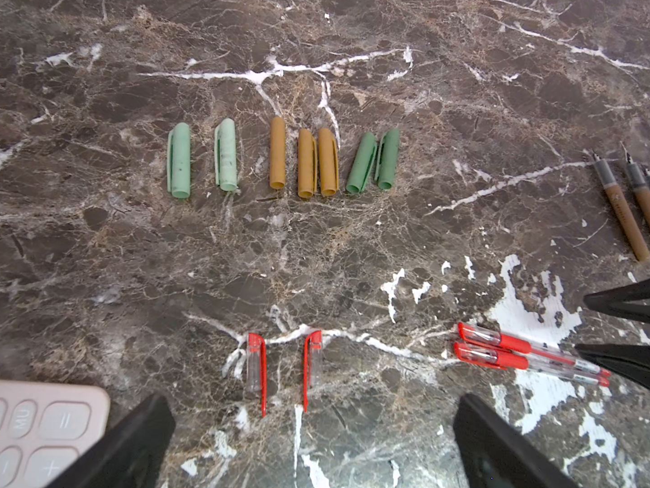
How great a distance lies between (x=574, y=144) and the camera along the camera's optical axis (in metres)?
0.36

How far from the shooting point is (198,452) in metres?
0.20

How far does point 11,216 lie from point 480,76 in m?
0.46

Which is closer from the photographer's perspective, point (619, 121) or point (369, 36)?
point (369, 36)

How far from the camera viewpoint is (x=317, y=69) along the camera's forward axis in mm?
301

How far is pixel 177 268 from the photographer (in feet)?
0.72

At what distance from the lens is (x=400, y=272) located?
0.873 feet

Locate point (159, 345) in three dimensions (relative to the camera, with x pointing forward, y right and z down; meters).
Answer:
(0.206, -0.114, 0.065)

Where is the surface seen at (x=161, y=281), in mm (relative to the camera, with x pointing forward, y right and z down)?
(216, -119, 25)

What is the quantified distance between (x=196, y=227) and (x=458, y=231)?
233 millimetres

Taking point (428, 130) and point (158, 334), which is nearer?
point (158, 334)

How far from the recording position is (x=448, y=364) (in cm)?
25.6

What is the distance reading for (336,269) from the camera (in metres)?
0.25

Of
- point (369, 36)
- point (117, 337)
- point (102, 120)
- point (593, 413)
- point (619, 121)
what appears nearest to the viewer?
point (117, 337)

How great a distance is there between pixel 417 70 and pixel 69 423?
1.331ft

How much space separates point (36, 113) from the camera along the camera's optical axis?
0.22 m

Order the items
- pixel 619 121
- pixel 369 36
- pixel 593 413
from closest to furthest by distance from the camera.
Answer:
pixel 593 413 → pixel 369 36 → pixel 619 121

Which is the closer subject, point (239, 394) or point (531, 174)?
point (239, 394)

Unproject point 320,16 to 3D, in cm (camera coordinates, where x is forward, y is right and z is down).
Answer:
(32.1, -0.6, -22.9)

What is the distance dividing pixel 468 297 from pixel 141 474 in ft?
0.87

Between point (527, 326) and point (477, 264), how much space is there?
0.07 meters

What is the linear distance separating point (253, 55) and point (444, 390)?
0.33 meters

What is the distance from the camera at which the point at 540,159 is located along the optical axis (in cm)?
34.4
